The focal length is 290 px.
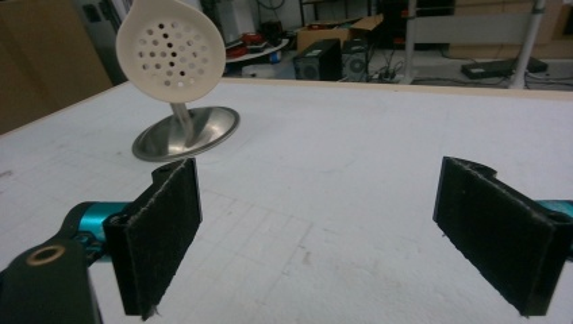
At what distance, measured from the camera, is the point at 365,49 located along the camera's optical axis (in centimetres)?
166.1

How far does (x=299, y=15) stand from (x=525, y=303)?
12.082 feet

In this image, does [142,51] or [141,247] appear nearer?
[141,247]

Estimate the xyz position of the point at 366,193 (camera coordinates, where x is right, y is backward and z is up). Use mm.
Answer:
(67, -244, -27)

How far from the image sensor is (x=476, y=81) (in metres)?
1.816

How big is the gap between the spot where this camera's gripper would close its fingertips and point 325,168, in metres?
0.173

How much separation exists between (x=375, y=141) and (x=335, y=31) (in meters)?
2.414

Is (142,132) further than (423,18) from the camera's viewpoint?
No

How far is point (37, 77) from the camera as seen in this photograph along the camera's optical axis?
5.112 feet

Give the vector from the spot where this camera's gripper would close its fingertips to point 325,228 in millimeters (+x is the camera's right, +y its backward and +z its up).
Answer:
(20, -108, -44)

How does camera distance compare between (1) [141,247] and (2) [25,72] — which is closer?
(1) [141,247]

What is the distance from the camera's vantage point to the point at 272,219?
237 mm

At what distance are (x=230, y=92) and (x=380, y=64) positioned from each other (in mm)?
2101

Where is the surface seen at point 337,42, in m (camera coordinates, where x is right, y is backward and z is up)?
(0.318, -1.836, 0.746)

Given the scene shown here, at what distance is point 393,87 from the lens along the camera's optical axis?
1.355ft

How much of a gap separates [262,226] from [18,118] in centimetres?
193.1

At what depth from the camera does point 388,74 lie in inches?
81.76

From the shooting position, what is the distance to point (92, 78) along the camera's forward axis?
5.797 feet

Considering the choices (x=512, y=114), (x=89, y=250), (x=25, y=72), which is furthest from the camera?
(x=25, y=72)

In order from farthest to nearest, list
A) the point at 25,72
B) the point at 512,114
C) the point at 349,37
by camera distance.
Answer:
the point at 349,37
the point at 25,72
the point at 512,114

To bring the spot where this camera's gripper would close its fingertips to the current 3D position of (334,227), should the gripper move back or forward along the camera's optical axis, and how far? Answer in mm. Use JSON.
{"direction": "forward", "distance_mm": 107}

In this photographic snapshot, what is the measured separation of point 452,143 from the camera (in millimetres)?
282

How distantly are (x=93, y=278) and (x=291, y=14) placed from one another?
11.865 ft

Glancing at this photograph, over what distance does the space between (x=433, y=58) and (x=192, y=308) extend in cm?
256.3

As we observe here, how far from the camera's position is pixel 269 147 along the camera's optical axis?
0.332 m

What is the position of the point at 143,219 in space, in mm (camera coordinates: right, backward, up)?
(-33, -67, -13)

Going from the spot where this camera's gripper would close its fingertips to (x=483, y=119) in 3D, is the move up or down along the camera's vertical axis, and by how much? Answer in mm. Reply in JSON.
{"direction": "up", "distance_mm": 51}
